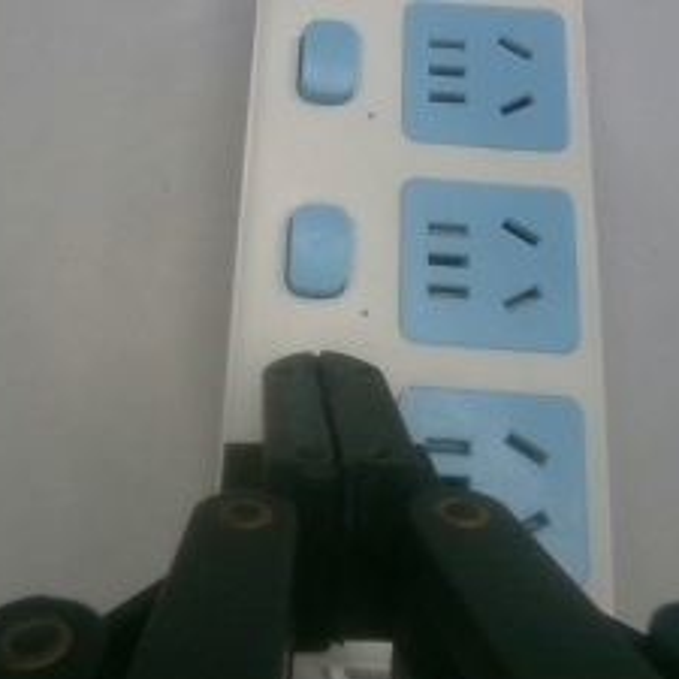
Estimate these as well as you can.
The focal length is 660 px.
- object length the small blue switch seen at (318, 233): 1.8 centimetres.
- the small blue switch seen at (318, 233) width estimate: 1.2 centimetres.
